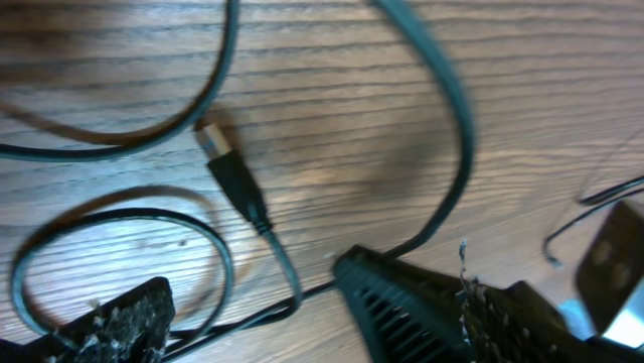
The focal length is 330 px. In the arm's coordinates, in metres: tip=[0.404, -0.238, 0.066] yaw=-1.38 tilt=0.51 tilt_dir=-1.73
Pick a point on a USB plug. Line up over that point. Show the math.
USB plug: pixel (226, 166)
Spot straight below the gripper: (250, 178)
Gap right in the image ≈ -0.009 m
Gap up in the image ≈ 0.008 m
Image right, in the arm's axes = (cos(yaw), sin(yaw)) = (cos(-1.38), sin(-1.38)) = (0.190, -0.982)
Image up, in the arm's axes = (-sin(yaw), cos(yaw)) = (0.982, 0.190)
Move = gap right × image right + gap up × image up = -0.009 × (0.190, -0.982) + 0.008 × (0.982, 0.190) = (0.006, 0.010) m
New position = tip + move = (0.404, -0.238) + (0.006, 0.010) = (0.410, -0.228) m
Length of the move = √(0.006² + 0.010²) = 0.012 m
Lined up before the move (within 0.02 m)? 0.012 < 0.02, so yes
